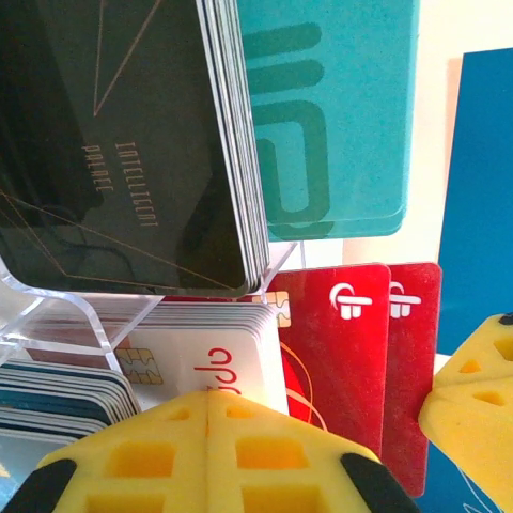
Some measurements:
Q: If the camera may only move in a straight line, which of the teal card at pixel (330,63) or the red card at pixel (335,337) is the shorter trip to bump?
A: The teal card.
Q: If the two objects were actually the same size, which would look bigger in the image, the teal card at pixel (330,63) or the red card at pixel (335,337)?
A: The teal card.
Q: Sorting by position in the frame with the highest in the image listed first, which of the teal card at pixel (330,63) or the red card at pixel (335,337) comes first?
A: The teal card.
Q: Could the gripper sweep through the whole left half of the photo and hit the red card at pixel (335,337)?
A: No.
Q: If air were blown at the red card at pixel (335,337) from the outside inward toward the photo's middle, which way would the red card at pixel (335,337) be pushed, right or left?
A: Left.
